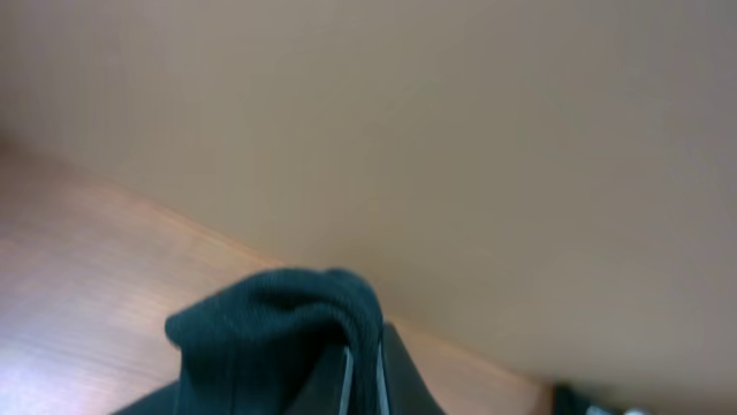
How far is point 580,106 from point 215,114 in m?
0.428

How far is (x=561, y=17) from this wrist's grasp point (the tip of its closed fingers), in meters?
0.345

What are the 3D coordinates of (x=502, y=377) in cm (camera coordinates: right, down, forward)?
(25.5, 32.4, 71.1)

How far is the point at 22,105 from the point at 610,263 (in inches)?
34.51

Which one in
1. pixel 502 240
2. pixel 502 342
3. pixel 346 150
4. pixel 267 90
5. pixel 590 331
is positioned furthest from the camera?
pixel 502 342

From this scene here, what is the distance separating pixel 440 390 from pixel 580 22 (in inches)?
22.44

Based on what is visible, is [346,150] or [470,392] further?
[470,392]

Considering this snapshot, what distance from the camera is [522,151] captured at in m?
0.421

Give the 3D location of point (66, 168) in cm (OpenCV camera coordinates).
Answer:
(-49.2, -6.4, 60.0)

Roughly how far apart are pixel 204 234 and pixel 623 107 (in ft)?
2.004

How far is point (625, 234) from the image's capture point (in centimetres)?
46.6

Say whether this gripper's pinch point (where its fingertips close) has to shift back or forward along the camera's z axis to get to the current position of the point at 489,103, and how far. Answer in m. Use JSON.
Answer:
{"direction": "forward", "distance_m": 0.296}

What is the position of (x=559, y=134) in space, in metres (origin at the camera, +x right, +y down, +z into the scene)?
(0.202, -0.079, 0.396)

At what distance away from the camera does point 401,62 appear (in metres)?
0.384

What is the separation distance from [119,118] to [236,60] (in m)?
0.231

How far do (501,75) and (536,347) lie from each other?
53.8cm

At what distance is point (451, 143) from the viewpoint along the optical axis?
437 mm

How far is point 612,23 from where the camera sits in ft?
1.035

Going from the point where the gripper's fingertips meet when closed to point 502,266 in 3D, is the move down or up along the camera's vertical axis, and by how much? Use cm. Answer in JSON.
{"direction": "down", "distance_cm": 5.5}

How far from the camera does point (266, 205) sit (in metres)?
0.585

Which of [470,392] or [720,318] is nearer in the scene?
[720,318]

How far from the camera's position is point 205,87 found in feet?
1.512

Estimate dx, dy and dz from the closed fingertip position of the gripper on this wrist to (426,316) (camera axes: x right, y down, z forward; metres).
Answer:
(0.108, 0.169, 0.604)

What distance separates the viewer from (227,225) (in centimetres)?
63.9

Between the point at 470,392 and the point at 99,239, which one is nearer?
the point at 99,239

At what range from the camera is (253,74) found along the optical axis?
434mm

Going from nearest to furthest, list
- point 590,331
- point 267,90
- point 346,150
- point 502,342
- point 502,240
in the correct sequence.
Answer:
point 267,90 → point 346,150 → point 502,240 → point 590,331 → point 502,342
